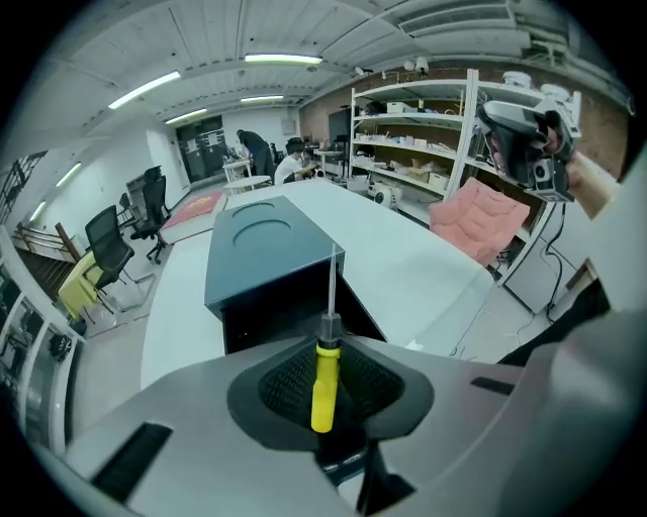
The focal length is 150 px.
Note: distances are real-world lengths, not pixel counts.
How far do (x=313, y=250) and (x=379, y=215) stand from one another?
308 millimetres

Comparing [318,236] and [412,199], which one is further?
[412,199]

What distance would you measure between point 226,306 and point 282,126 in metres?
6.89

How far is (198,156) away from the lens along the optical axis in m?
3.83

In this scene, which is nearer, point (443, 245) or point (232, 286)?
point (232, 286)

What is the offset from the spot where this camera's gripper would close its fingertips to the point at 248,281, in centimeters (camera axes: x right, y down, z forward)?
(-8.4, -3.3, 2.9)

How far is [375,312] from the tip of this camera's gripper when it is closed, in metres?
0.10

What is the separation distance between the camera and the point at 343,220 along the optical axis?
1.245ft

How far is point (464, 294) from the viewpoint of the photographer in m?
0.20

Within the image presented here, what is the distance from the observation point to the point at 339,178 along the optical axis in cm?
292.1

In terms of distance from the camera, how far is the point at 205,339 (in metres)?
0.15

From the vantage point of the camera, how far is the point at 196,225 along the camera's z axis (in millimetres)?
321

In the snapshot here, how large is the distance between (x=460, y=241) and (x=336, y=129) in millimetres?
3799

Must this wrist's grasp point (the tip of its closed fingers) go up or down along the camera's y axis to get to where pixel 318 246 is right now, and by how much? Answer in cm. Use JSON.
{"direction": "up", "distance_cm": 6.9}

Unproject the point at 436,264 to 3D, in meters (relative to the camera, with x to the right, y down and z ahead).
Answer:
(0.211, 0.006, 0.254)

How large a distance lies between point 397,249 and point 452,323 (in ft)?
0.54

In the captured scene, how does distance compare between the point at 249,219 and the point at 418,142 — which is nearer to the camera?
the point at 249,219

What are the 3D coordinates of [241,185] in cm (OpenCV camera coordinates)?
(-85.5, -76.5, 133.5)

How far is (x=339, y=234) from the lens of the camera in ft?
1.08

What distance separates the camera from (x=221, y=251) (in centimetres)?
17.4

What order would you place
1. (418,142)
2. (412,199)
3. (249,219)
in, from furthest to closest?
1. (412,199)
2. (418,142)
3. (249,219)

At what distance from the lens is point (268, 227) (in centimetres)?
21.1

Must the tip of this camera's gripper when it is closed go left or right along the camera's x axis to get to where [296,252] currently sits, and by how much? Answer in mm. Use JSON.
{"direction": "left", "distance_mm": 40}

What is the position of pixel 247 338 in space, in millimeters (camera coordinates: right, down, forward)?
(-92, 92, 156)

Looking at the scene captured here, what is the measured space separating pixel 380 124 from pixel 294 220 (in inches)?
140.01

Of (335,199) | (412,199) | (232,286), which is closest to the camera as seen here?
(232,286)

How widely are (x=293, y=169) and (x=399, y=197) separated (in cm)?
194.7
